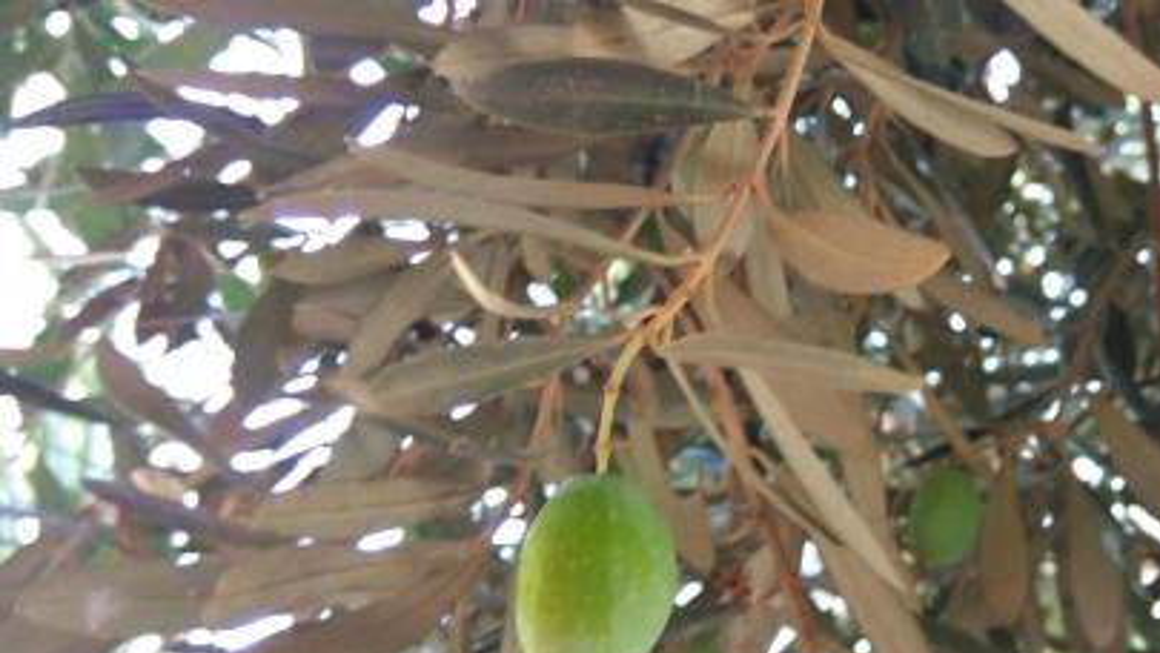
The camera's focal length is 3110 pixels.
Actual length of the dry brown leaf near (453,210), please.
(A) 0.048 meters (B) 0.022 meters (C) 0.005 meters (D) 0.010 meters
(A) 0.048 meters
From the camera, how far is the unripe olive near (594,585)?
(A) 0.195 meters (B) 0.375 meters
(B) 0.375 meters
